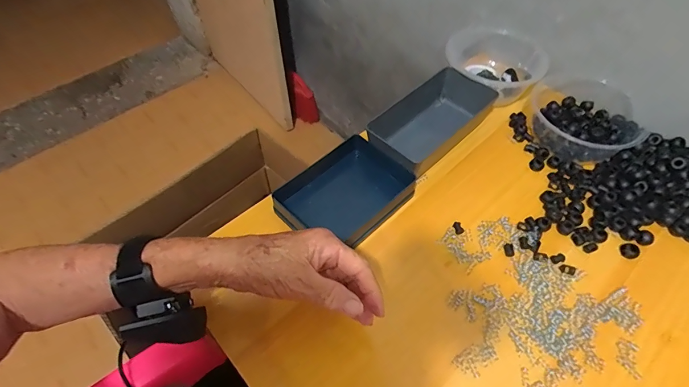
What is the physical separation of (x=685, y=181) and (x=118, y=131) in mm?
1260

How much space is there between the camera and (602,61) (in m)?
0.531

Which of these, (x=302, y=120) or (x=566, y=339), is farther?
(x=302, y=120)

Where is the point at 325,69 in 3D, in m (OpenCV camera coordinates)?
(-0.058, -0.379, 1.162)

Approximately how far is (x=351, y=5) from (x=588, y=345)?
810 mm

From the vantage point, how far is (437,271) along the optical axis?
423 mm

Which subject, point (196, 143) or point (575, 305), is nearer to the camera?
point (575, 305)

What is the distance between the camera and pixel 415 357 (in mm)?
373

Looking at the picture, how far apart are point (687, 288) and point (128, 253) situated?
566mm

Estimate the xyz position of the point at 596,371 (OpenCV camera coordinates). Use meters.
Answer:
(0.240, 0.169, 0.363)

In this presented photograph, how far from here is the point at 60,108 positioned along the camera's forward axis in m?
1.176

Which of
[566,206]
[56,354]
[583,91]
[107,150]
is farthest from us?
[107,150]

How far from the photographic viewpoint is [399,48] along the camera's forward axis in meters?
0.853

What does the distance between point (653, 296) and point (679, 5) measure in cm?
33.7

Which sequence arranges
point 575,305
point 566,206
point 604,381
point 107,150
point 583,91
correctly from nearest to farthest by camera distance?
1. point 604,381
2. point 575,305
3. point 566,206
4. point 583,91
5. point 107,150

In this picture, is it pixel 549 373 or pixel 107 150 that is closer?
pixel 549 373

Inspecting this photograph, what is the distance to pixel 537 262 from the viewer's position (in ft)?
1.406

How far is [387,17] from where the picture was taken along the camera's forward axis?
2.727 ft

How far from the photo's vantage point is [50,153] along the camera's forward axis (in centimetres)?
107.6

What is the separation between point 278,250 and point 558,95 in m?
0.556

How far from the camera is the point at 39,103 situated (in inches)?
45.74

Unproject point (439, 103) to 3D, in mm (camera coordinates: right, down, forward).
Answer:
(146, -138, 585)

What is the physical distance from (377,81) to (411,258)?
26.34 inches
